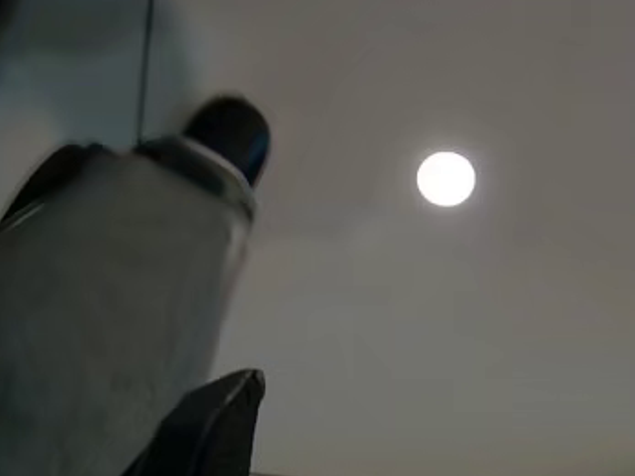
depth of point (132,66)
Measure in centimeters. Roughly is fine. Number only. 65
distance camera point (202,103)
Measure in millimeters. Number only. 650
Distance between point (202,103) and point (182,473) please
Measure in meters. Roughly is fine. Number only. 0.59
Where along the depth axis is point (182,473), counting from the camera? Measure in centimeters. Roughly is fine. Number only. 8
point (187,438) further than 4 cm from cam Yep
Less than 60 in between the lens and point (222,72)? Yep
